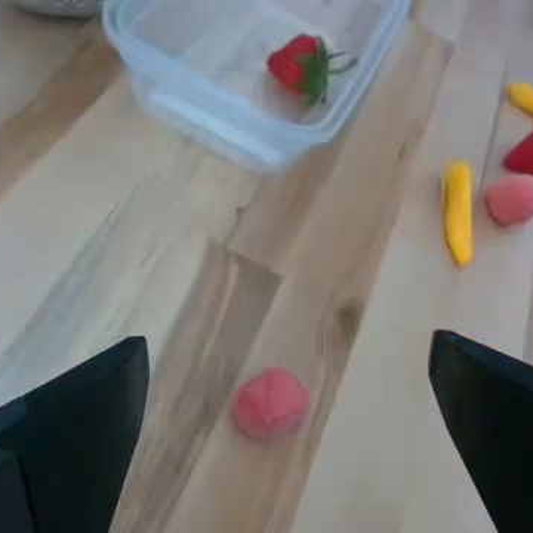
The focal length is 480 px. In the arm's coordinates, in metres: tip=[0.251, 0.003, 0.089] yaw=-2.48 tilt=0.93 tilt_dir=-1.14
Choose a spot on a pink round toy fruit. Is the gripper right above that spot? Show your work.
Pink round toy fruit: pixel (273, 399)
Going straight down, the gripper lands at: (198, 443)
Gap right in the image ≈ 0.024 m
Gap up in the image ≈ 0.013 m
Image right, in the arm's axes = (cos(yaw), sin(yaw)) = (cos(-2.48), sin(-2.48)) = (-0.789, -0.614)
Image up, in the arm's axes = (-sin(yaw), cos(yaw)) = (0.614, -0.789)
Move = gap right × image right + gap up × image up = 0.024 × (-0.789, -0.614) + 0.013 × (0.614, -0.789) = (-0.011, -0.025) m
New position = tip + move = (0.251, 0.003) + (-0.011, -0.025) = (0.240, -0.022) m
Length of the move = √((-0.011)² + (-0.025)²) = 0.027 m
Lined up (within 0.02 m)? 0.027 ≥ 0.02, so no
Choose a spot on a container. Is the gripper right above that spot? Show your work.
Container: pixel (194, 45)
Going straight down, the gripper lands at: (198, 443)
Gap right in the image ≈ -0.017 m
Gap up in the image ≈ 0.231 m
Image right, in the arm's axes = (cos(yaw), sin(yaw)) = (cos(-2.48), sin(-2.48)) = (-0.789, -0.614)
Image up, in the arm's axes = (-sin(yaw), cos(yaw)) = (0.614, -0.789)
Move = gap right × image right + gap up × image up = -0.017 × (-0.789, -0.614) + 0.231 × (0.614, -0.789) = (0.155, -0.172) m
New position = tip + move = (0.251, 0.003) + (0.155, -0.172) = (0.406, -0.169) m
Length of the move = √(0.155² + (-0.172)²) = 0.232 m
Lined up (within 0.02 m)? 0.232 ≥ 0.02, so no
